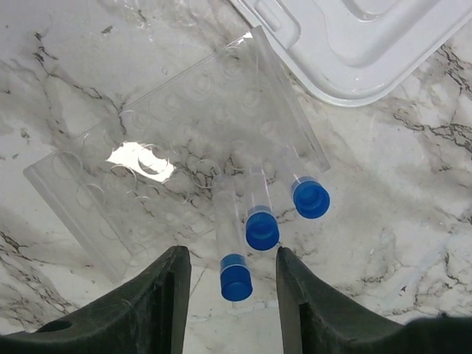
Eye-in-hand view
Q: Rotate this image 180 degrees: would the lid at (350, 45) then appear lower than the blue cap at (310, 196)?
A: Yes
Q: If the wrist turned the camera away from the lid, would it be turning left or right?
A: Left
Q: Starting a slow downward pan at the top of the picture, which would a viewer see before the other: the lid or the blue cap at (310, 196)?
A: The lid
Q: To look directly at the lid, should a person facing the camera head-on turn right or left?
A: Left
